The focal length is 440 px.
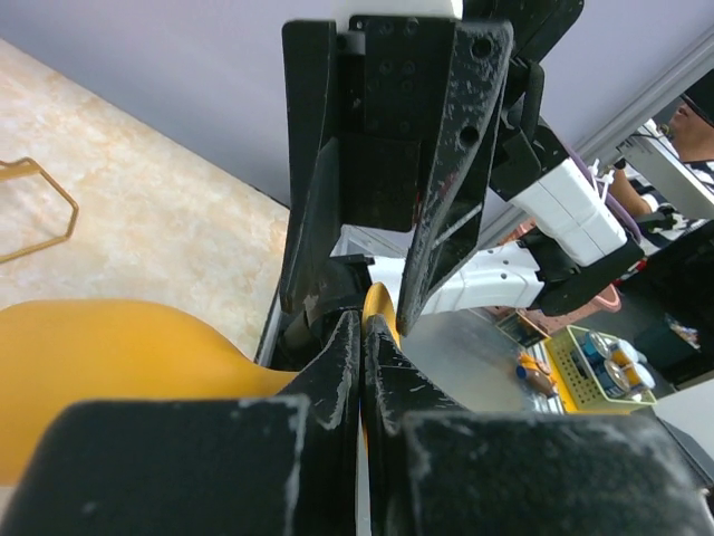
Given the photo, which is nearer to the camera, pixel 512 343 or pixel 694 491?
pixel 694 491

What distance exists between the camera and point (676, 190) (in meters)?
0.857

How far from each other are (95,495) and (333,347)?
3.19 inches

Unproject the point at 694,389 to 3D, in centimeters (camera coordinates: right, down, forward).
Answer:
(222.9, 80.9, 289.5)

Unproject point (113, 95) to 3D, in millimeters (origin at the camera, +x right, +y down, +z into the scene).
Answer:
(-355, -246, 613)

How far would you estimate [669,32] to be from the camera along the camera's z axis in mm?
551

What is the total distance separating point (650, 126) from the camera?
0.822m

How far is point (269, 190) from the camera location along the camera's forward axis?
0.736 m

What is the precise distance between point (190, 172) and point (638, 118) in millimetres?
638

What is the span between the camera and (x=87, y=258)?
1.453 feet

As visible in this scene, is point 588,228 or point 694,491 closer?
point 694,491

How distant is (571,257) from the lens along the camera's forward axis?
0.447 m

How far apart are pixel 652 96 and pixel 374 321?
64.9 cm

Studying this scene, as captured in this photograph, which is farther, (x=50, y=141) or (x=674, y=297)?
(x=674, y=297)

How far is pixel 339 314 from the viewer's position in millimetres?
424

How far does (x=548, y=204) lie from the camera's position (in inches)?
14.39

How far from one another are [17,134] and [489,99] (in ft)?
1.787
